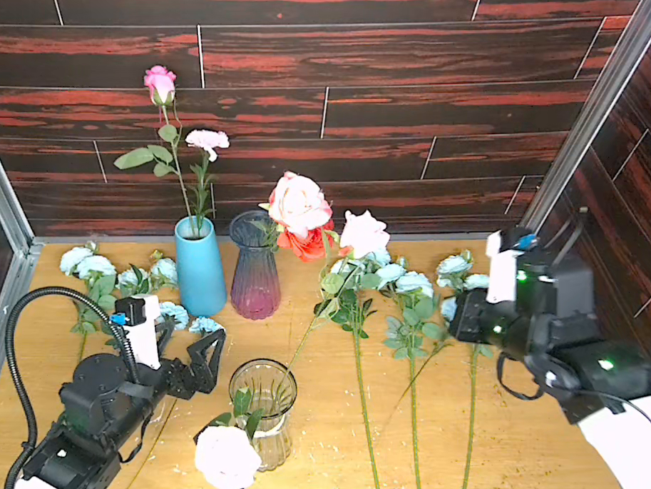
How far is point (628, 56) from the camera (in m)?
0.90
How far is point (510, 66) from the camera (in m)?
0.93
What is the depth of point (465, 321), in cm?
64.0
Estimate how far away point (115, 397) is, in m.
0.56
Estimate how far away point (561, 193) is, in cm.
112.3
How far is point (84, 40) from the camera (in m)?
0.89
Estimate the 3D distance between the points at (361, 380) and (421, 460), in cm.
17.5
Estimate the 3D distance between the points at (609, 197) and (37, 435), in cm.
103.9
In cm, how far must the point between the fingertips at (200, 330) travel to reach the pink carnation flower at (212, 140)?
35.4
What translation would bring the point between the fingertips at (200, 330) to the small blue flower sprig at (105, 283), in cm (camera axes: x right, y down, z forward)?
-23.1, -7.1, 34.7
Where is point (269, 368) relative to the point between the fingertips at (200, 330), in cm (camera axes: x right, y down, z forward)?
9.9, 5.9, 3.5
